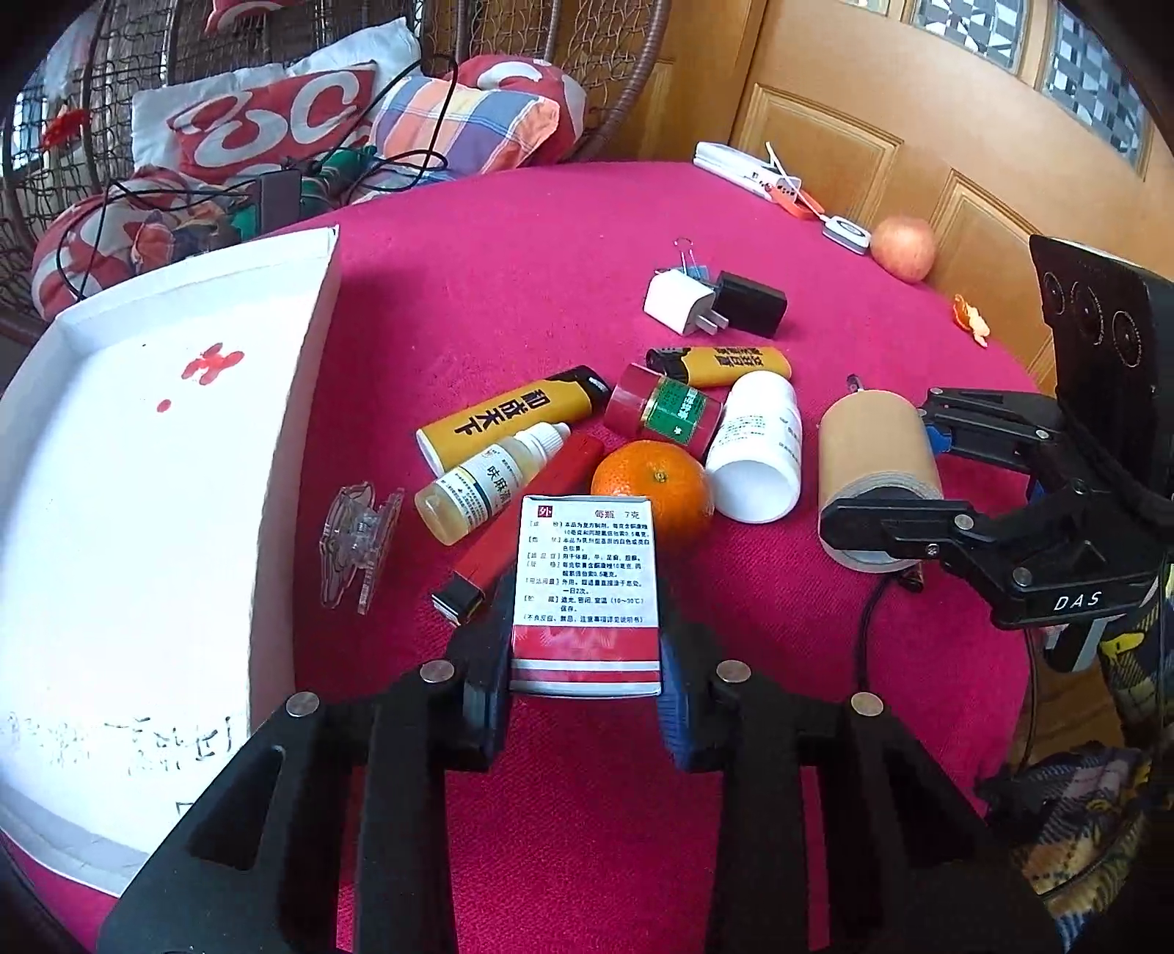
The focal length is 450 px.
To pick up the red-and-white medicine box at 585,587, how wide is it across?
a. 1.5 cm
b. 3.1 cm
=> b
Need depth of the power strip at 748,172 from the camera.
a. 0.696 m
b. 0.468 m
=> b
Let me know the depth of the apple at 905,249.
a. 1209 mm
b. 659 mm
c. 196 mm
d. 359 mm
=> d
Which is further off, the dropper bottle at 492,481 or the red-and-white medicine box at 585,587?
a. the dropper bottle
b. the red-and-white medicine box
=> a
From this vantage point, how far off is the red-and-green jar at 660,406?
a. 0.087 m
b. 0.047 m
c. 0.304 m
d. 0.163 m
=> d
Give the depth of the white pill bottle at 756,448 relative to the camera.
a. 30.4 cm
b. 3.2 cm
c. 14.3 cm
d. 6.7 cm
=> c
